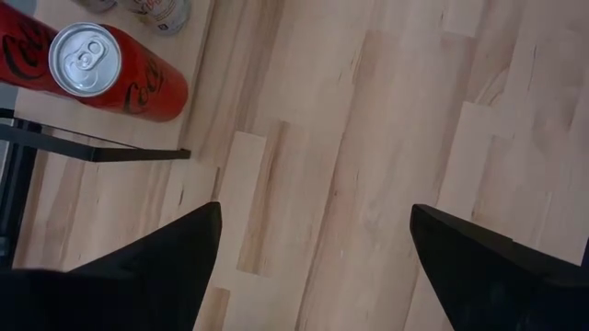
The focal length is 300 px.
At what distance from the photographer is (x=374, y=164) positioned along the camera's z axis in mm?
380

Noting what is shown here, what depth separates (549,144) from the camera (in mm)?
377

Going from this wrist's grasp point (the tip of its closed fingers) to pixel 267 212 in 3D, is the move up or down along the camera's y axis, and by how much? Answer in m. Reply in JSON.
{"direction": "down", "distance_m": 0.038}

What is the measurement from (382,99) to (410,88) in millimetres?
39

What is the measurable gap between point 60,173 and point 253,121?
0.263 metres

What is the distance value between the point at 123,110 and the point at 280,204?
0.679ft

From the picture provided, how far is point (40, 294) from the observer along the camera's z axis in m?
0.036

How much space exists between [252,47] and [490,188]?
0.353 meters

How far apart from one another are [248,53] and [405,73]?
200 mm

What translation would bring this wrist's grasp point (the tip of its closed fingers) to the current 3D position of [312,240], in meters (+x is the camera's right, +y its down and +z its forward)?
(0.010, 0.074, 0.274)

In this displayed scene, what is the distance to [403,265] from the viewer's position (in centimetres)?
38.4

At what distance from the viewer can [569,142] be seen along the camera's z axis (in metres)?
0.376

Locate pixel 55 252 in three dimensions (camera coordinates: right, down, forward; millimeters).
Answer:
(-317, 111, 388)

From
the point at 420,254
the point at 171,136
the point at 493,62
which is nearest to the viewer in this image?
the point at 420,254

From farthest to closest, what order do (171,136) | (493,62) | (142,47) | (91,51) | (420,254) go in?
1. (493,62)
2. (171,136)
3. (142,47)
4. (91,51)
5. (420,254)

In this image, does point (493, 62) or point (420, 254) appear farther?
point (493, 62)

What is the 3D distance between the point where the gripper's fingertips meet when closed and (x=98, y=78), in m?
0.202

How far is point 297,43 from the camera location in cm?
37.6

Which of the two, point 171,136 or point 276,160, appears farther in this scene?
point 276,160

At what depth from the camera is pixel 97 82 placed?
0.213 meters

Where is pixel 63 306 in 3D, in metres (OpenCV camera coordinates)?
(-0.031, 0.019, 0.040)

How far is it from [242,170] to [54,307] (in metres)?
0.346

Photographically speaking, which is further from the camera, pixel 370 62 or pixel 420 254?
pixel 370 62

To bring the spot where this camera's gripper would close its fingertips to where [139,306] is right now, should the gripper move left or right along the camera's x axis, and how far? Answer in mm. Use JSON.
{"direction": "left", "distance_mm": 40}

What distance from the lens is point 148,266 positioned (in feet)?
0.199

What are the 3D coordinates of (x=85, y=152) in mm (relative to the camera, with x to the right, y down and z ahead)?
(-145, -11, 202)

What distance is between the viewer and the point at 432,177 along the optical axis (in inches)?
14.95
